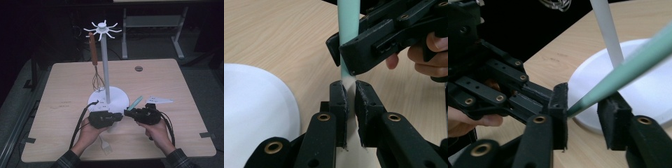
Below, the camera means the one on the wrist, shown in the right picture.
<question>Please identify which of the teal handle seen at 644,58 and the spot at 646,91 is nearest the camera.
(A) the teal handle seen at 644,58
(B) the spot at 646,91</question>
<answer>A</answer>
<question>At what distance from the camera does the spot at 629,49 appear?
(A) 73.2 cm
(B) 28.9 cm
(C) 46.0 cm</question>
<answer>B</answer>
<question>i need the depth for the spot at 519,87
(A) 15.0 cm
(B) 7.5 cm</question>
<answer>A</answer>
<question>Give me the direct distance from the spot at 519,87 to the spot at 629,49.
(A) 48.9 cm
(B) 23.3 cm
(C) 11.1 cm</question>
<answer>B</answer>
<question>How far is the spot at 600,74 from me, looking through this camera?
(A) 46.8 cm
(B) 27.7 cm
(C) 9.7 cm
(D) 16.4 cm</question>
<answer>B</answer>
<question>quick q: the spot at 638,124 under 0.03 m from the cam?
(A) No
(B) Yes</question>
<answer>A</answer>
